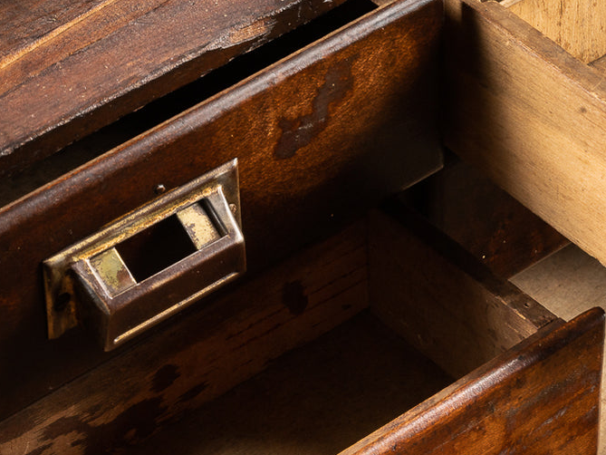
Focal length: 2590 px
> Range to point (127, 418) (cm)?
100.7 centimetres
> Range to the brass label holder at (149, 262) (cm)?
86.6 centimetres
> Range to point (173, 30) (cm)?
86.3 centimetres
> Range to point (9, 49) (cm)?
85.5 centimetres
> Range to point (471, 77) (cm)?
90.3 centimetres
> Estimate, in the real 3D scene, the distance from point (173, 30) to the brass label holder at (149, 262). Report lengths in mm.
78 millimetres
